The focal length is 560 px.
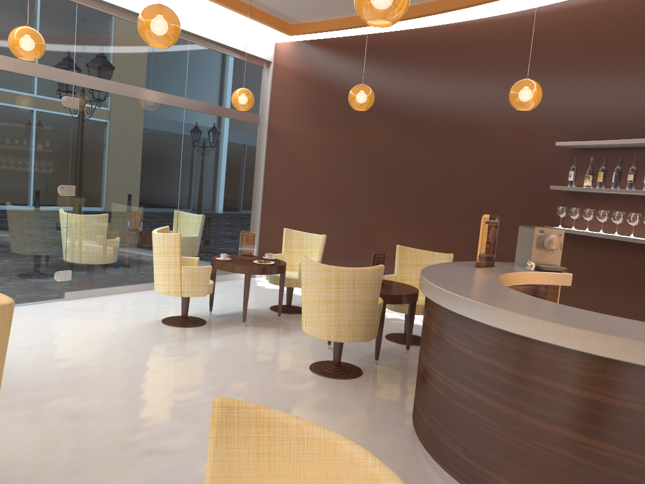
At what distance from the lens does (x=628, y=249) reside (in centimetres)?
522

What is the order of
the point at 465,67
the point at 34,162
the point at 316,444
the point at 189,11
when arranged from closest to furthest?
the point at 316,444
the point at 34,162
the point at 465,67
the point at 189,11

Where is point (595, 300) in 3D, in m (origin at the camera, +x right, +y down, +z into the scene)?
(2.71, 0.58, 5.53)

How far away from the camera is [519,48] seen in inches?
251

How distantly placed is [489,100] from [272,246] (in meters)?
4.07

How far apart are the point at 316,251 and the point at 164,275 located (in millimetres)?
2152

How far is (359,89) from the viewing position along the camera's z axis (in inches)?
241

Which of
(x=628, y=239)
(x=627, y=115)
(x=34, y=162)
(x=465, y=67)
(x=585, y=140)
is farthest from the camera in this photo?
(x=465, y=67)

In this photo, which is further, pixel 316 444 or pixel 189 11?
pixel 189 11

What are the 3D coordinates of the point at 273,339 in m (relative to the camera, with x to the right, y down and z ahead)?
(-0.51, 1.01, 5.76)

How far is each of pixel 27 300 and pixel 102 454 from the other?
12.2ft

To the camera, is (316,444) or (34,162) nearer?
(316,444)

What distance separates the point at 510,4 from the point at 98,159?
17.0 feet

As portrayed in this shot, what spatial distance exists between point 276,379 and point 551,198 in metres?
3.55

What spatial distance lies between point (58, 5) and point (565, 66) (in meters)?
5.50

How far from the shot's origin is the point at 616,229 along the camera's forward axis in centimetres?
521

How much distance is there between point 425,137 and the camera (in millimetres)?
7342

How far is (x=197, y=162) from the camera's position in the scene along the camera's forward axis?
26.3ft

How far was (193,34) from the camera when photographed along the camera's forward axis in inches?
299

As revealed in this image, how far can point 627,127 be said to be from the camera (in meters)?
5.29

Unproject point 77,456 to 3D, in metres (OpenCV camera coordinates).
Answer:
(-1.37, 1.20, 3.12)

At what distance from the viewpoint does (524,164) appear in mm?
6316

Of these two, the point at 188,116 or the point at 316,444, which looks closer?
the point at 316,444
